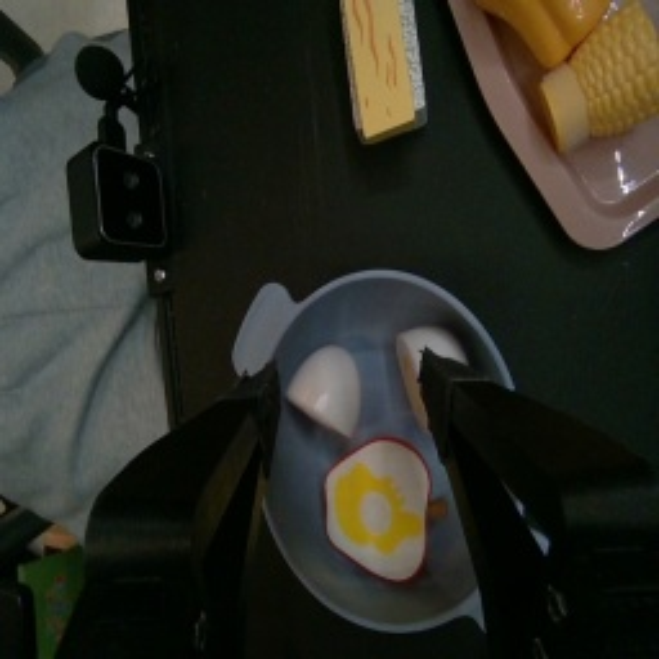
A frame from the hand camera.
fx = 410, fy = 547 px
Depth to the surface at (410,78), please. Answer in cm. The surface at (410,78) sits 19.8 cm from the camera.
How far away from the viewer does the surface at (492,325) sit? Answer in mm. Measured from the camera, the surface at (492,325) is 214 mm away.
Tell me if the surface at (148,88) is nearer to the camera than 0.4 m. yes
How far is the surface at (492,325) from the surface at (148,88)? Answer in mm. From the surface at (492,325) to the surface at (148,88) it is 244 mm.
